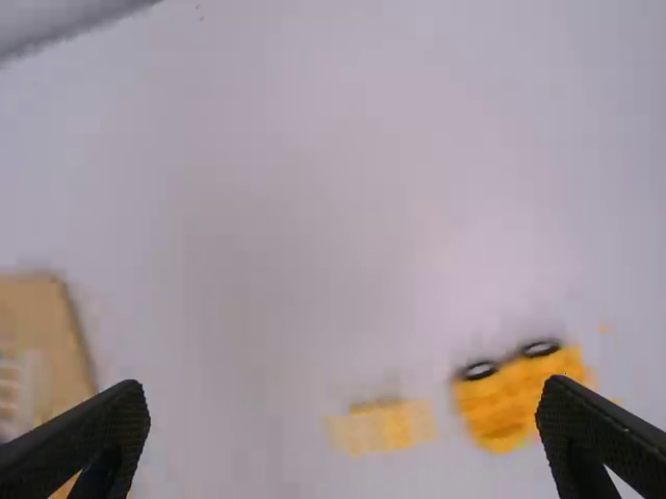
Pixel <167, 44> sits 34.5 cm from the camera.
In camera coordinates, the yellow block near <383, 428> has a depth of 32.6 cm.
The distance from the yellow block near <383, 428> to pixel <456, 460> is 6.3 cm.
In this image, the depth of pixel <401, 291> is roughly 32.7 cm.
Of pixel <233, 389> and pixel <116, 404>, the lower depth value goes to pixel <116, 404>.
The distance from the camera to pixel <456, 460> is 32.2 cm.
